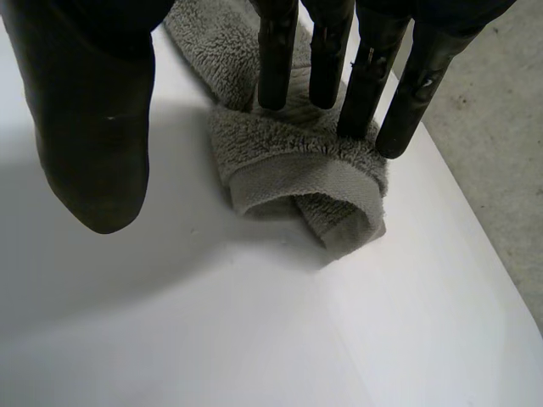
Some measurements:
Which has the larger depth value, the surface at [344, 376] or the surface at [391, 347]?
Answer: surface at [391, 347]
20 inches: is the surface at [414, 306] farther than that from the camera? Write 1 for yes and 0 for no.
Answer: 0
The surface at [432, 138] and the surface at [519, 340]: which is further from the camera?
Answer: surface at [432, 138]
The surface at [515, 36] and the surface at [417, 304]: which one is nearer to the camera?
Answer: surface at [417, 304]
